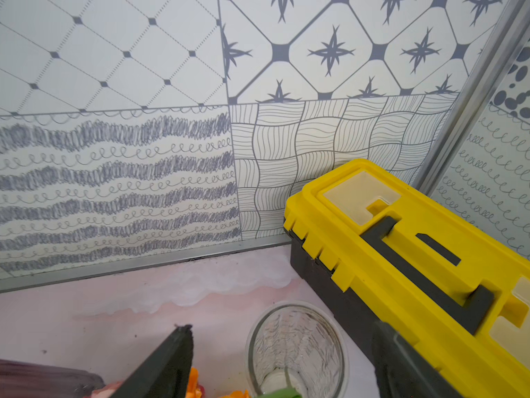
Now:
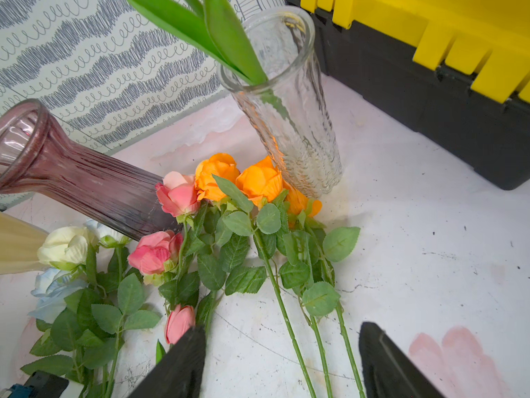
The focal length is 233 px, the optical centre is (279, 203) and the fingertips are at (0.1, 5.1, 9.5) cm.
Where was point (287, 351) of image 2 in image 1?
out of view
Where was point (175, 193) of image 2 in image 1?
out of view
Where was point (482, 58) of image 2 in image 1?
[469, 396]
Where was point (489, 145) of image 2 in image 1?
out of view
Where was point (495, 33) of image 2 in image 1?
[475, 384]
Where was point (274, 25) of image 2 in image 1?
[300, 314]
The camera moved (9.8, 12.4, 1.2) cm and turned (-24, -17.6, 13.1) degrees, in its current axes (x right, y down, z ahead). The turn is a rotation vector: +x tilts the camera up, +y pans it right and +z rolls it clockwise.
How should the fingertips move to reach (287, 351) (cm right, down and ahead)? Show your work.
Same point in image 1: out of view, so can't triangulate
Depth by eye: about 27.8 cm
Right of the camera: about 1.0 cm
Down from the camera: about 16.5 cm
Offset = (right, down, depth) - fingertips = (1.0, 16.5, 27.8) - (0.1, 5.1, 9.5) = (0.9, 11.4, 18.3) cm
Is that point where the fingertips would close? no
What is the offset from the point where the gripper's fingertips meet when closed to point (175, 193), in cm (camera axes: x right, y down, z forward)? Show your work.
Same point in image 1: out of view, so can't triangulate
Depth by eye: about 31.6 cm
Right of the camera: about -14.2 cm
Down from the camera: about -1.2 cm
Offset = (right, down, depth) - fingertips = (-14.2, -1.2, 31.6) - (0.1, 5.1, 9.5) = (-14.3, -6.3, 22.1) cm
Is that point where the fingertips would close? no
